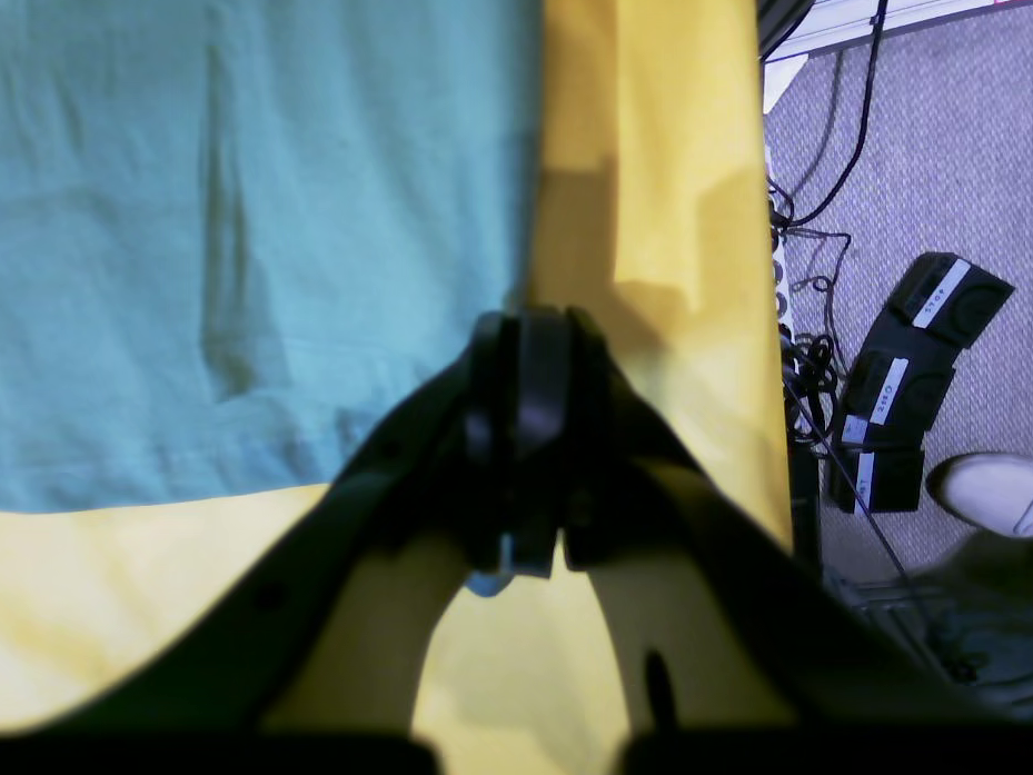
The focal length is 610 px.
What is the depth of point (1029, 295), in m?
0.812
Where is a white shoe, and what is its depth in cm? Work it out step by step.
Pixel: (1005, 493)
Edge pixels: (1010, 537), (1030, 460)
Size in pixels = sqrt((1030 - 1010)**2 + (537 - 460)**2) = 80 px
Physical size ~ 11.2 cm
Distance = focal length * physical size / size in pixels = 610 * 11.2 / 80 = 85.4 cm
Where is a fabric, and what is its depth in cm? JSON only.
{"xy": [175, 178], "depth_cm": 18.0}
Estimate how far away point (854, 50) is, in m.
0.765
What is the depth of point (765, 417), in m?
0.180
